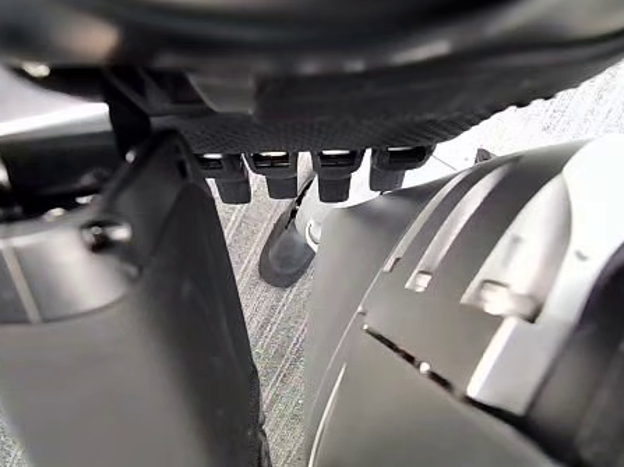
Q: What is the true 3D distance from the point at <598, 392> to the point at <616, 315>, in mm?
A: About 13mm, straight-line.
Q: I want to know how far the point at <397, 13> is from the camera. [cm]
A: Roughly 4.6cm from the viewpoint.
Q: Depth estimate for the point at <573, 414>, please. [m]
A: The camera is 0.067m from the point at <573, 414>.
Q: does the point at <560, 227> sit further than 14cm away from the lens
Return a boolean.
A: false
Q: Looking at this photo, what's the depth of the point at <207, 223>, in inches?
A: 2.5in.
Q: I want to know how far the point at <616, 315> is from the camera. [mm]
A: It's about 70mm away.
